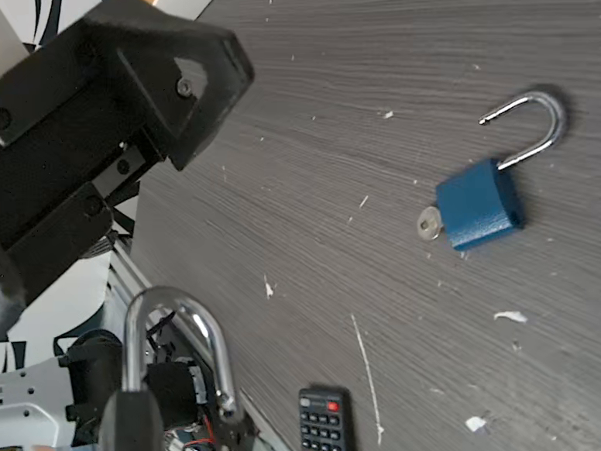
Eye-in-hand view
distance camera to the surface at 107,80: 7.4 inches
nearer to lens (the surface at 238,97 / the surface at 290,132): the surface at 238,97
the surface at 238,97–the surface at 290,132 distance: 12.2 inches
true distance the surface at 401,163 to the surface at 56,437: 14.4 inches
measured depth of the surface at 56,437: 17.6 inches
distance camera to the surface at 382,57: 15.0 inches
more distant of the surface at 228,285 / the surface at 401,163: the surface at 228,285
